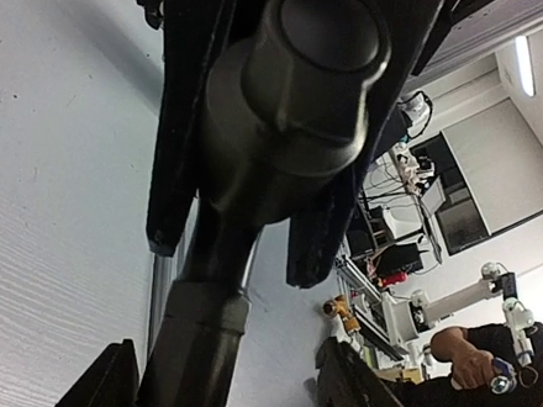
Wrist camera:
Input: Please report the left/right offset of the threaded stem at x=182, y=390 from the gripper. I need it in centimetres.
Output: Laterally, the threaded stem at x=182, y=390 lies away from the gripper tips by 1.2 cm left.
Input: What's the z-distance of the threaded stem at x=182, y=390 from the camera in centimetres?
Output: Looking through the camera, the threaded stem at x=182, y=390 is about 8.0 cm away.
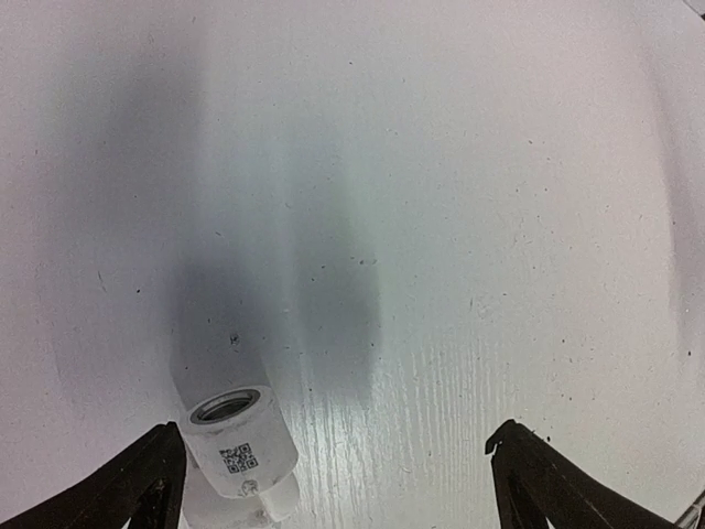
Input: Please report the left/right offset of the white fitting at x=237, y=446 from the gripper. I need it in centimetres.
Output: Laterally, the white fitting at x=237, y=446 lies away from the gripper tips by 3.4 cm left.
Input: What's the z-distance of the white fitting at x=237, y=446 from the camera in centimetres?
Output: Looking through the camera, the white fitting at x=237, y=446 is about 10.7 cm away.
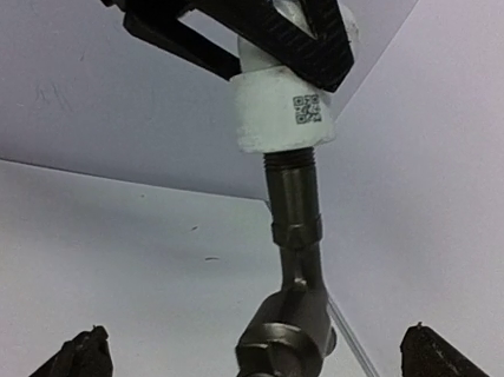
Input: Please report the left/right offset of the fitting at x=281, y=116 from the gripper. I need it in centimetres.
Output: Laterally, the fitting at x=281, y=116 lies away from the gripper tips by 0.7 cm right.
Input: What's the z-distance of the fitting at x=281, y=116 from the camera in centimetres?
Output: Looking through the camera, the fitting at x=281, y=116 is about 13.4 cm away.
